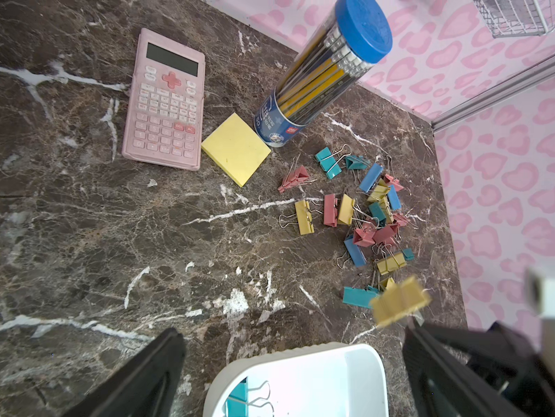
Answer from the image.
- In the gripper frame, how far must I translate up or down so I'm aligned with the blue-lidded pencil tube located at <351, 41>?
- The up/down offset of the blue-lidded pencil tube located at <351, 41> from the tool axis, in the end effector's frame, is 4.7 in up.
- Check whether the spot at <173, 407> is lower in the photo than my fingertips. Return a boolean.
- True.
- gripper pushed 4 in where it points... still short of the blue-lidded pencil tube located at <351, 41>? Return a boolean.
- true
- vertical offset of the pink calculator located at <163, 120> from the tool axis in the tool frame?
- For the arm to point straight at the pink calculator located at <163, 120>, its up/down shift in the gripper's own frame is 1.9 in up.
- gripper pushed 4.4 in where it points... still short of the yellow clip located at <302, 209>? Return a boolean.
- true
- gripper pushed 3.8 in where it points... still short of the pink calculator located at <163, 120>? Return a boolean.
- true
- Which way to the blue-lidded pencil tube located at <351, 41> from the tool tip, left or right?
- It's right for the blue-lidded pencil tube located at <351, 41>.
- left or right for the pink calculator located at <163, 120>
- Left, I think.
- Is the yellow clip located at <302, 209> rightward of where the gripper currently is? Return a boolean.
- true
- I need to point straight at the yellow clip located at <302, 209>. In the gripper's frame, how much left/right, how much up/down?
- To line the gripper up with the yellow clip located at <302, 209> in its own frame, it should move 0.6 in right and 3.3 in down.
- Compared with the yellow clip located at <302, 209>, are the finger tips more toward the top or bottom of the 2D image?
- The finger tips are nearer the bottom of the 2D image than the yellow clip located at <302, 209>.
